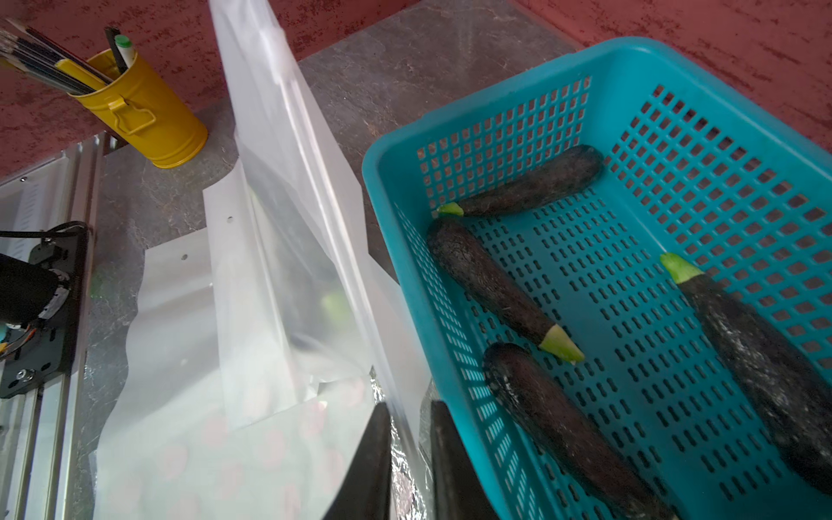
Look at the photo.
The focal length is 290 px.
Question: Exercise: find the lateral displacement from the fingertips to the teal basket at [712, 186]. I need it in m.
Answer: Best guess: 0.228 meters to the right.

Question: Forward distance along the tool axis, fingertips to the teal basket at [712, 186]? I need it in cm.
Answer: 15.9 centimeters or so.

